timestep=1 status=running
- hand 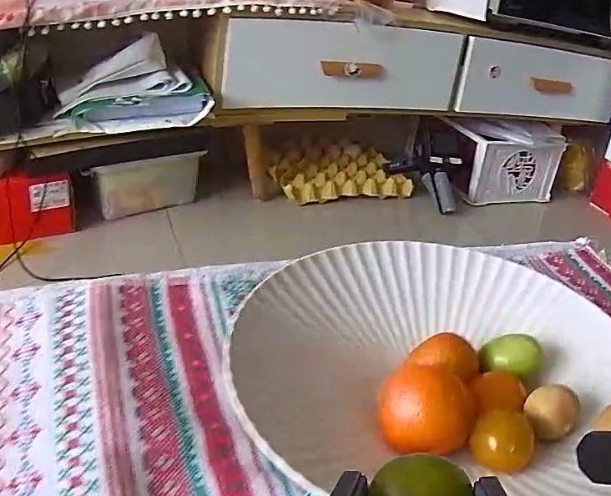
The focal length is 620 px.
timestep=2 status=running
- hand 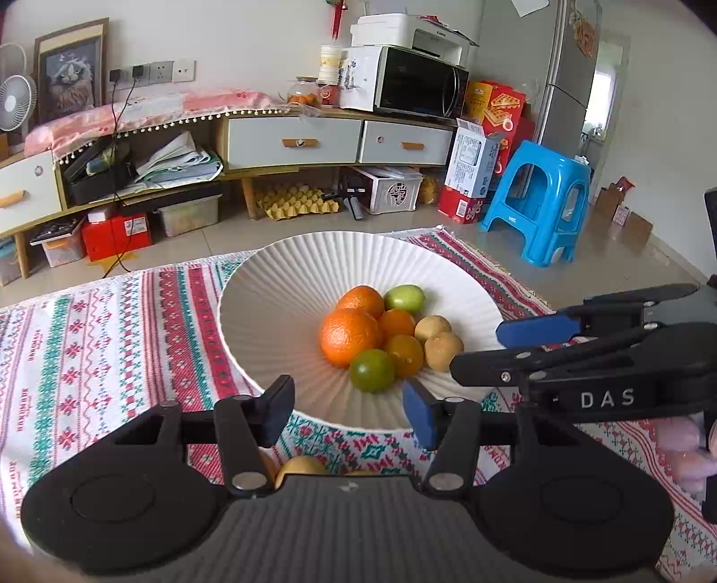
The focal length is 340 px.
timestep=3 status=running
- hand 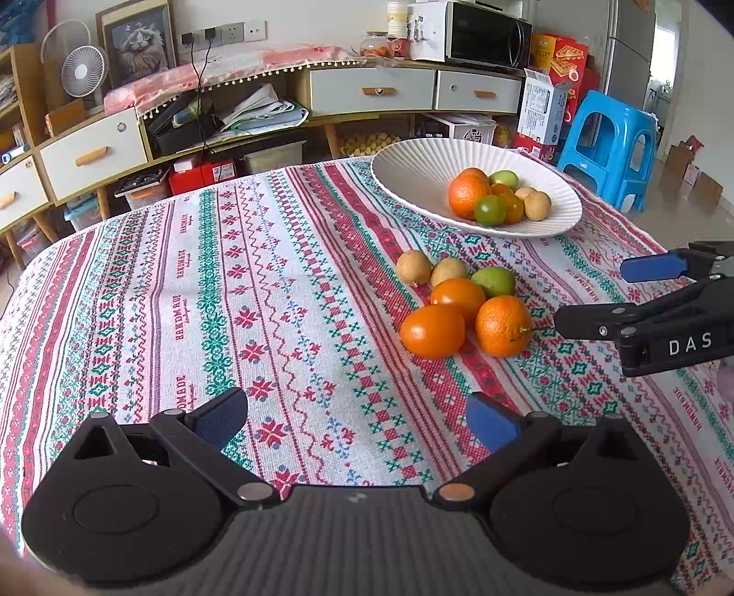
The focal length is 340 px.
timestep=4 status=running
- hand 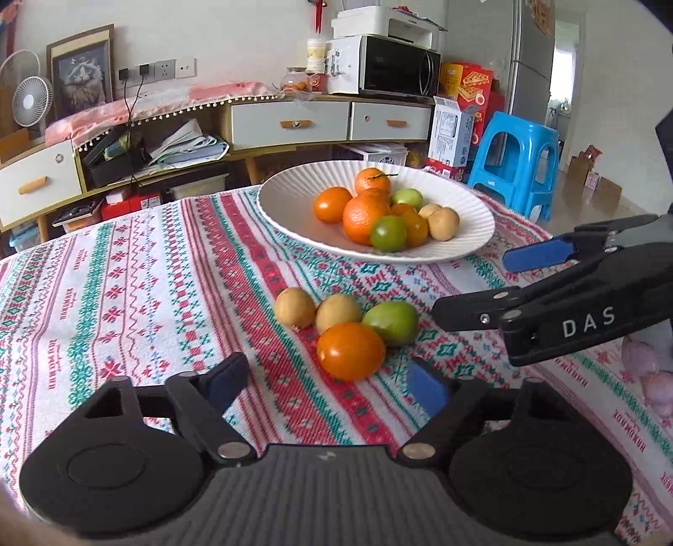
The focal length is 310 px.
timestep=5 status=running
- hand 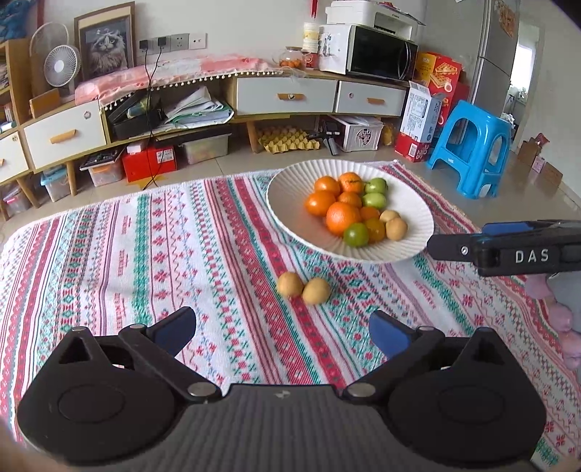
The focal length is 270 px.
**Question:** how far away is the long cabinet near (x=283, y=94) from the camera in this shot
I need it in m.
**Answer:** 1.03

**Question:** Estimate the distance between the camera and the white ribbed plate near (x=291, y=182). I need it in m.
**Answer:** 0.36

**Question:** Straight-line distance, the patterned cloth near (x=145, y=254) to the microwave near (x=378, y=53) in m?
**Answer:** 1.33

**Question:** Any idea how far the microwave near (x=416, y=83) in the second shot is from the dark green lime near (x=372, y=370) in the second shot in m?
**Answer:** 1.23

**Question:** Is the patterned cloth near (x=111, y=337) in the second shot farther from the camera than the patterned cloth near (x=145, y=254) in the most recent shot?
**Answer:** No.

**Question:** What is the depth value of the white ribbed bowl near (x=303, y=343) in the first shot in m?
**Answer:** 0.31

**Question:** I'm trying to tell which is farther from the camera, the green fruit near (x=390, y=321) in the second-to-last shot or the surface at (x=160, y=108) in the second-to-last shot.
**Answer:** surface at (x=160, y=108) in the second-to-last shot

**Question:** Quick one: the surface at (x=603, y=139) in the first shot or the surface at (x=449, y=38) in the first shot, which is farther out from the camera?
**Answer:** surface at (x=603, y=139) in the first shot

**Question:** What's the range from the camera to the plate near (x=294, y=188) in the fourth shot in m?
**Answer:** 0.30

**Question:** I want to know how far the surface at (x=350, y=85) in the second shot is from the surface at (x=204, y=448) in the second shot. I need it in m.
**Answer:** 1.30

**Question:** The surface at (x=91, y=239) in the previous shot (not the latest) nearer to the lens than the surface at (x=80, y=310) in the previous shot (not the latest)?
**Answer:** No.

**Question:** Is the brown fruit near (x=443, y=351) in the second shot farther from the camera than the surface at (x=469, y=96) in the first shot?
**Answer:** No.

